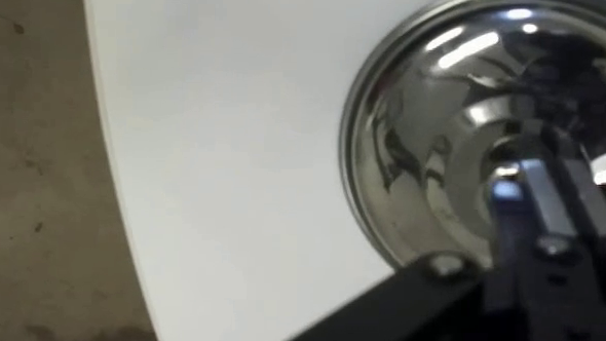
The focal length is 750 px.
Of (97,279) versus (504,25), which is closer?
(504,25)

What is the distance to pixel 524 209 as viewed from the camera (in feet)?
0.492

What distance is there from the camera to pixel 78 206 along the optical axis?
4.282 feet

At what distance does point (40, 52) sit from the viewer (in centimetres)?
118.7

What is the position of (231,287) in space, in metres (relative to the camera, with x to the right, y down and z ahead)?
(-0.022, 0.036, 0.245)

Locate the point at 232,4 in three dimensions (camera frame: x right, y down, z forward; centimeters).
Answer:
(-1.8, -4.4, 20.2)

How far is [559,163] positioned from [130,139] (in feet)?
0.424

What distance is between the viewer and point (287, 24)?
199 millimetres

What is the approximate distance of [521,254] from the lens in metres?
0.125

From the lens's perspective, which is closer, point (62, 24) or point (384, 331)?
point (384, 331)

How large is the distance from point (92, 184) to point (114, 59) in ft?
3.580

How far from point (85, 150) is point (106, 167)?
41 mm

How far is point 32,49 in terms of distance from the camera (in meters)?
1.190

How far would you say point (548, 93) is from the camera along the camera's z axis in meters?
0.177

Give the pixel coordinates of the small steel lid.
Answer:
(510, 92)

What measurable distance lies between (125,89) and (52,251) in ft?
3.974

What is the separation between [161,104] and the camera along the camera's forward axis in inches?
8.79

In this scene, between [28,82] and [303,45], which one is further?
[28,82]
